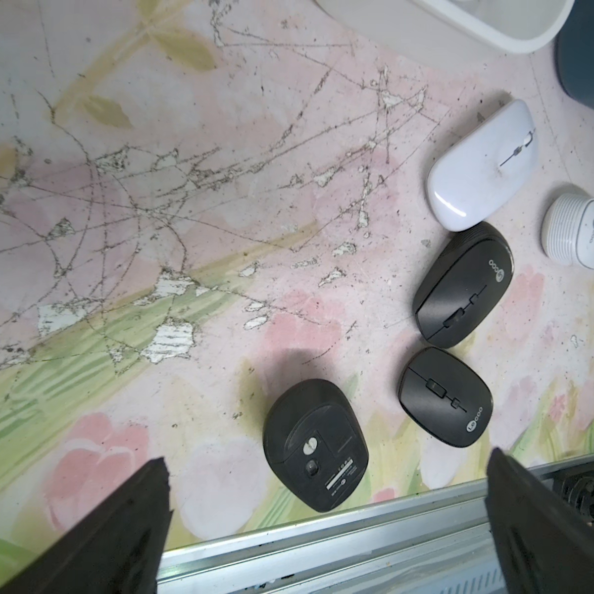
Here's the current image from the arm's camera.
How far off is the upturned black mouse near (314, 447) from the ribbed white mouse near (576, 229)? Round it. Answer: Around 27 cm.
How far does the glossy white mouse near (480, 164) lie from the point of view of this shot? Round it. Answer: Estimated at 23 cm.
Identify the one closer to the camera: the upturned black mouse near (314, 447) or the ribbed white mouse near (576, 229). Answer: The upturned black mouse sits closer.
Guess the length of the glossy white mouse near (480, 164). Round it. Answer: My estimate is 10 cm.
